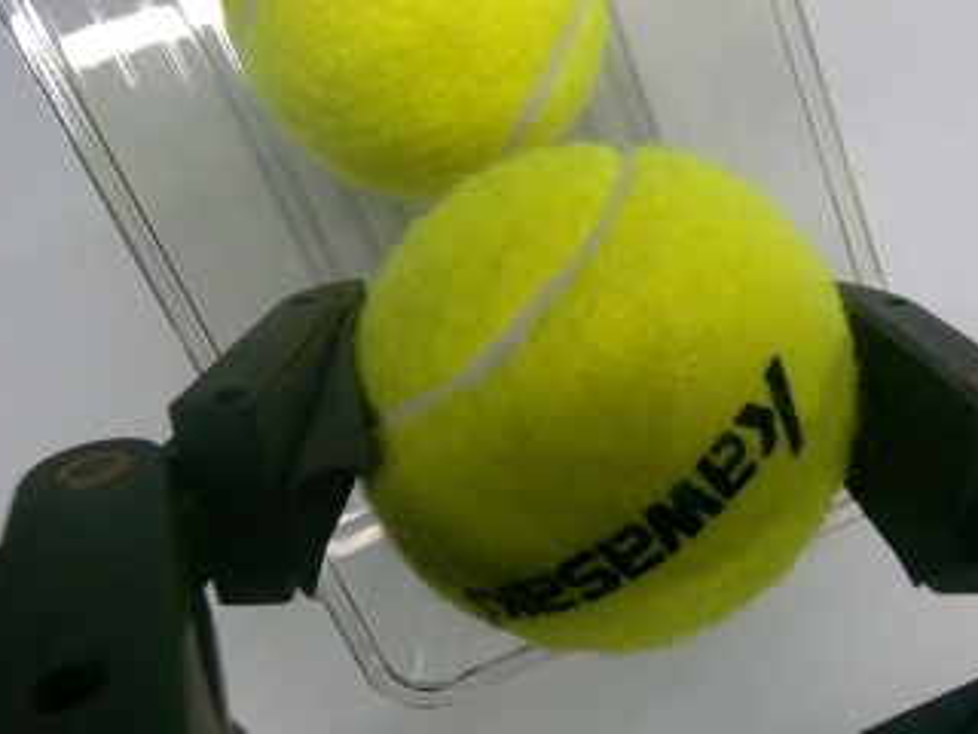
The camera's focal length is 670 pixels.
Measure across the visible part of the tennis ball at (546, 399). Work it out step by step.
True size ~ 5.4 cm
Endpoints: (368, 399), (854, 399)
Apparent size = 854 - 368 = 486 px
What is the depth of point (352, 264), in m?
0.17
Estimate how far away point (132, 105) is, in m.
0.15
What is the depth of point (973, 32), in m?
0.17
